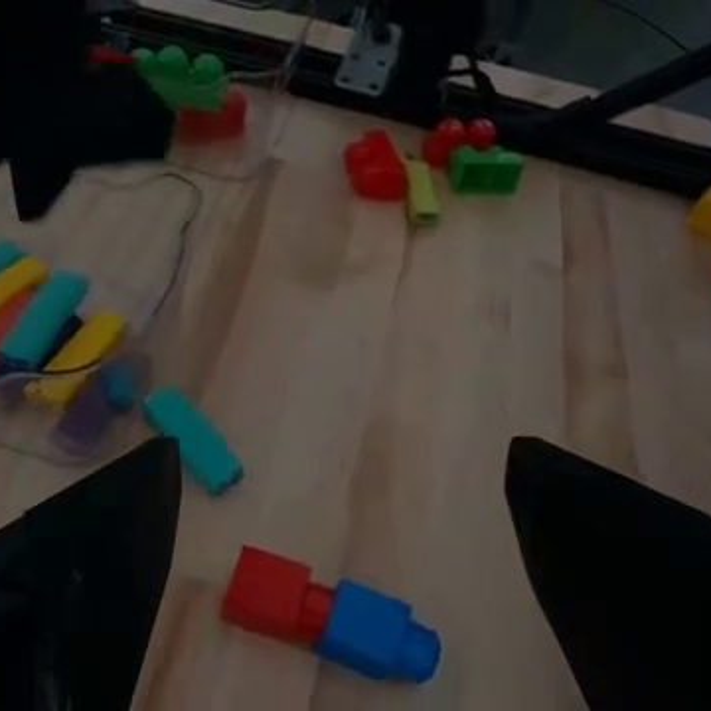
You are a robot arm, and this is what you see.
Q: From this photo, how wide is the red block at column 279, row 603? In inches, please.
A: 2.0
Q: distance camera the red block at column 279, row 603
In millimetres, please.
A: 314
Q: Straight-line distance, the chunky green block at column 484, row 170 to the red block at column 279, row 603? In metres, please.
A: 0.441
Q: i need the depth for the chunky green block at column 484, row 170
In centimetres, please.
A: 58.7
